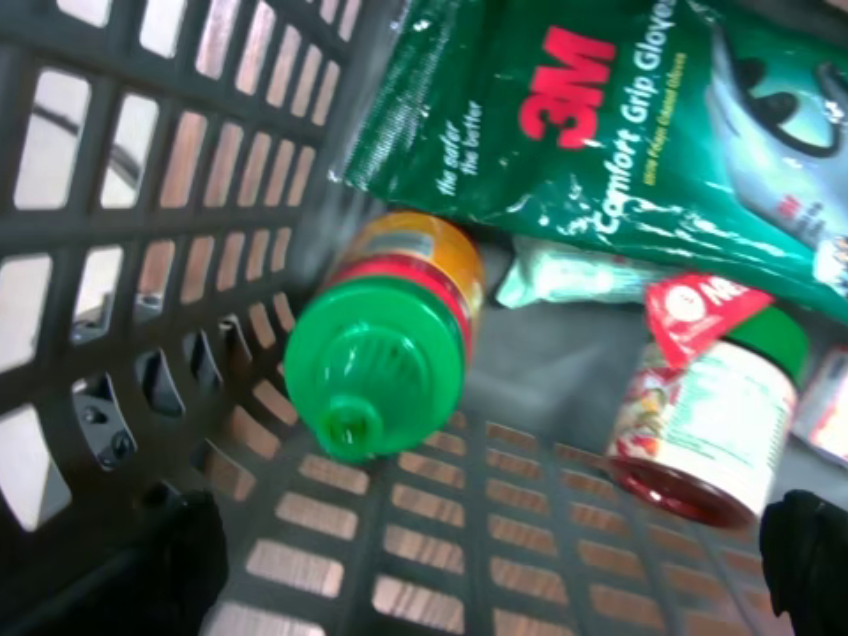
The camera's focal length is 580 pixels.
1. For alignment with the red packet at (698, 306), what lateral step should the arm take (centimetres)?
Right 7.4 centimetres.
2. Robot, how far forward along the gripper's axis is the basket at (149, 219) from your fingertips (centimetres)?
6.5 centimetres.
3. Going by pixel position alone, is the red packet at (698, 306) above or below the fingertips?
Above.
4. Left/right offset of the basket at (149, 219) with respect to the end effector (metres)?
Left 0.086 metres.
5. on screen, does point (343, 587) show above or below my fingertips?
Below.
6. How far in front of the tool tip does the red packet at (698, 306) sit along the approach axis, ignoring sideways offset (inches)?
4.9 inches.
